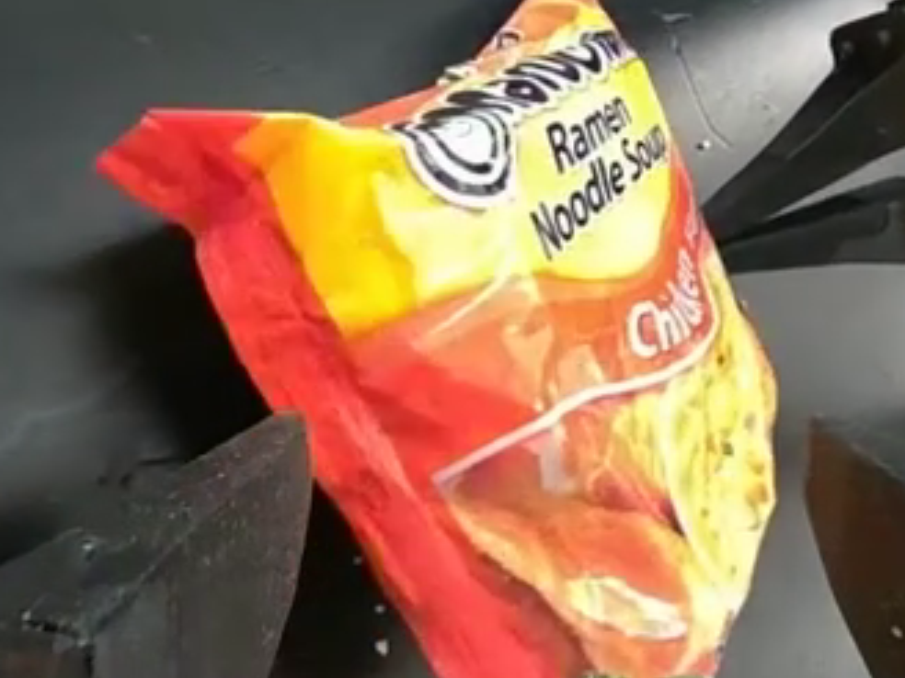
fingertips to the packet, full move in tool frame pls
(Unit: cm)
left: 1.2 centimetres, up: 1.4 centimetres, forward: 2.4 centimetres
